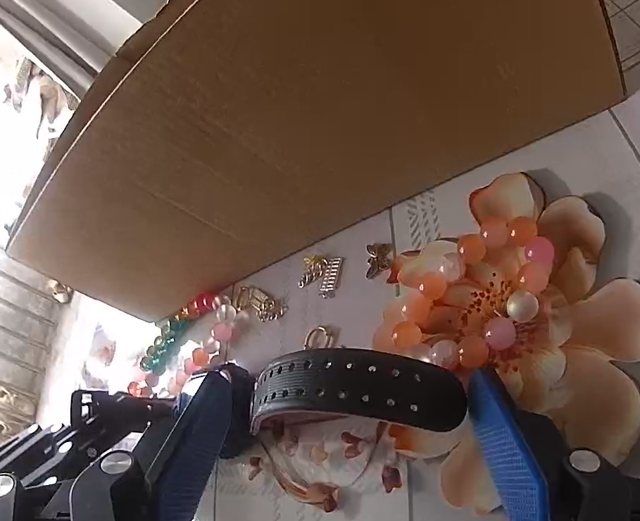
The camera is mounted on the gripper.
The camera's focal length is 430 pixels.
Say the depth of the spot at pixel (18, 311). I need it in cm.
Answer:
It's 205.0 centimeters away.
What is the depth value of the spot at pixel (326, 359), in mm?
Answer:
I'd say 105 millimeters.
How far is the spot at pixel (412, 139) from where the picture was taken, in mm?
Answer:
That's 144 millimeters.
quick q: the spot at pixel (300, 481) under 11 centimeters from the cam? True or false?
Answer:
false
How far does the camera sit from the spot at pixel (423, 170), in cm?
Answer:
Depth: 15.8 centimeters.
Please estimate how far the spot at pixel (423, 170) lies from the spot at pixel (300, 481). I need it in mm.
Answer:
Roughly 126 millimeters in a straight line.
